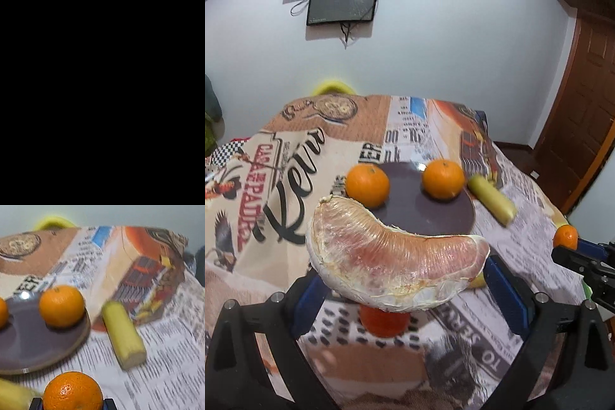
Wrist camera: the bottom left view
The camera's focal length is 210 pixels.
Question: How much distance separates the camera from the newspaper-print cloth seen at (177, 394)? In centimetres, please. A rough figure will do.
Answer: 21 centimetres

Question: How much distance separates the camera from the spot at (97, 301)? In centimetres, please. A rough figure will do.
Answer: 35 centimetres

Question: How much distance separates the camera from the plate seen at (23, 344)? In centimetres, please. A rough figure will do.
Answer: 28 centimetres

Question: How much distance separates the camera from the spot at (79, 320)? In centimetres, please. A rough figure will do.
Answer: 31 centimetres

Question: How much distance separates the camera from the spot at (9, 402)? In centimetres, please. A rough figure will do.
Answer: 18 centimetres

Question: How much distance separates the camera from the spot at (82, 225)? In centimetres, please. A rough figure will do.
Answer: 130 centimetres

